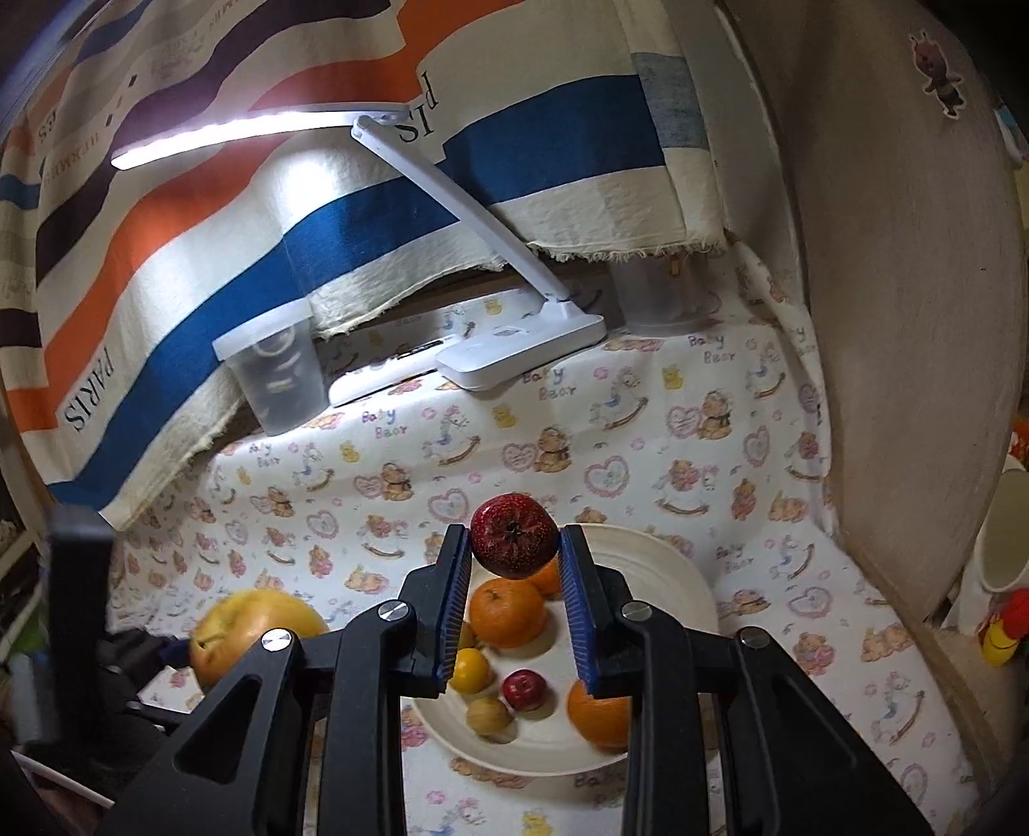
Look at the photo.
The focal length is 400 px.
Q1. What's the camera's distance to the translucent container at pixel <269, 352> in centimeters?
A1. Close to 28.8 cm.

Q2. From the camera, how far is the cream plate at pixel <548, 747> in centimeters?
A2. 16.2 cm.

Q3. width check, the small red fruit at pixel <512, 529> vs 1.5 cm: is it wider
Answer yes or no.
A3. yes

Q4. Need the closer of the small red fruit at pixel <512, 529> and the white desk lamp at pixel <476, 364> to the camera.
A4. The small red fruit is closer to the camera.

